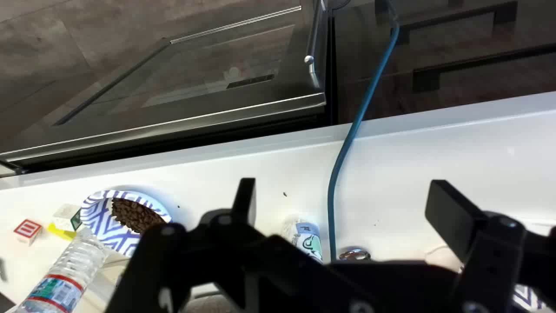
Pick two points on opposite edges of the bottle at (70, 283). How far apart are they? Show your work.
Real span ≈ 6.3 cm
Edge pixels: (50, 268), (83, 294)
Span in the image = √((83 - 50)² + (294 - 268)²) = 42 px
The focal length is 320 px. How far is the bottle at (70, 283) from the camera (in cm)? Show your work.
Depth = focal length × real span / span in the image = 320 × 6.3 / 42 = 48.0 cm
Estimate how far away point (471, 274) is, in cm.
8.3
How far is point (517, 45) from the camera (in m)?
0.533
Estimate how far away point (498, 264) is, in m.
0.087
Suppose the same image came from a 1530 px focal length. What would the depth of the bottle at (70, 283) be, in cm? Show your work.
Depth = focal length × real span / span in the image = 1530 × 6.3 / 42 = 229.5 cm
